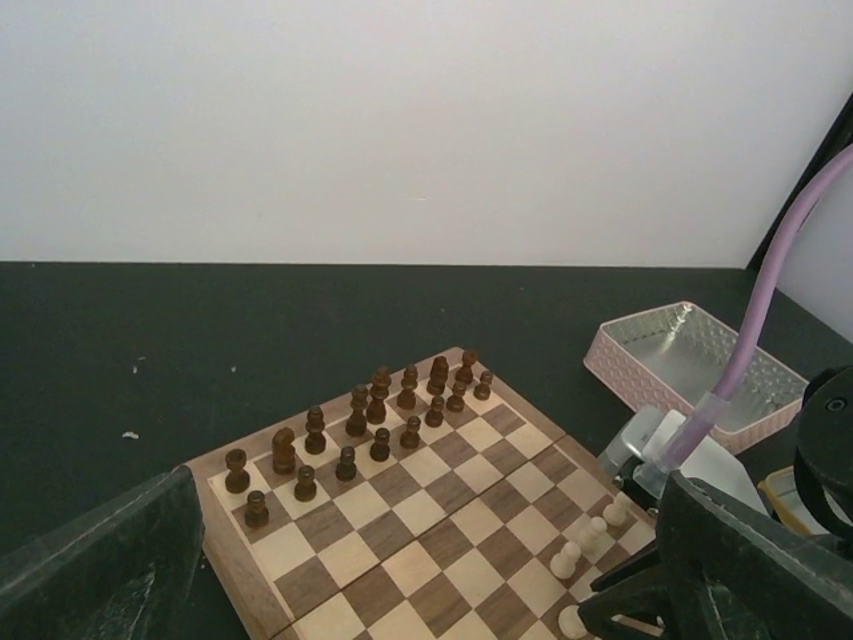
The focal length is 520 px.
Q: lateral offset of the square wooden chessboard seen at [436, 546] from the end effector's fingertips.
0.2cm right.

How far away along the pointing direction is the square wooden chessboard from the gripper fingertips?
18.4cm.

In image space from the wrist cam, does the gripper go up or down toward the square wooden chessboard?
Down.

